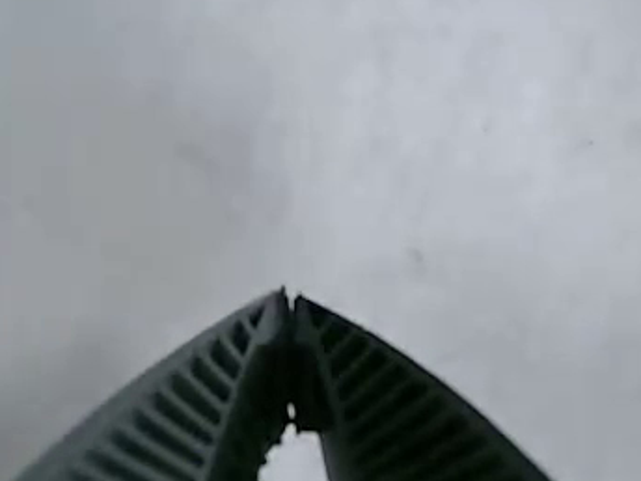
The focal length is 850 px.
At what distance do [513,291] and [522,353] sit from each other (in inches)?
0.45

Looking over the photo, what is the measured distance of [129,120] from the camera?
0.16 meters

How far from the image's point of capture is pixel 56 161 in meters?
0.17

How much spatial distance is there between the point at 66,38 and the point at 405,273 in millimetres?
80

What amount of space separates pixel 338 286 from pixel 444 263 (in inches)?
0.80

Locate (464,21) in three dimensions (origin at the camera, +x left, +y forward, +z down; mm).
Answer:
(-27, 157, -41)

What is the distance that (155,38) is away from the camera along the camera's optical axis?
0.532ft

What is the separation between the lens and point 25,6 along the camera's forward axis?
16.4 centimetres

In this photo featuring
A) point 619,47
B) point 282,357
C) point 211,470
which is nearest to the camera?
point 211,470

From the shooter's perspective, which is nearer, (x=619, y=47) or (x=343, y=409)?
(x=343, y=409)

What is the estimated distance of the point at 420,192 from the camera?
159 mm

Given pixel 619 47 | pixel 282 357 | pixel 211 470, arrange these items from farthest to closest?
pixel 619 47
pixel 282 357
pixel 211 470

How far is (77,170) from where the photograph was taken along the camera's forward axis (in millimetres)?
165

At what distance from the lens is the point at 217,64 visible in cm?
16.1

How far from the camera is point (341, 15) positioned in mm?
159

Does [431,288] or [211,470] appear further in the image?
[431,288]

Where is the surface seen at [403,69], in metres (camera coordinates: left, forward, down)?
(-0.016, 0.159, -0.032)

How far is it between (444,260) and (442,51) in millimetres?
39

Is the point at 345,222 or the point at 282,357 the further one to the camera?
the point at 345,222

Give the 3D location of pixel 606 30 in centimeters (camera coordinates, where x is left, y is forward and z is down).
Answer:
(-5.3, 15.5, -3.9)

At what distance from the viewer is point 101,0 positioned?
163 mm
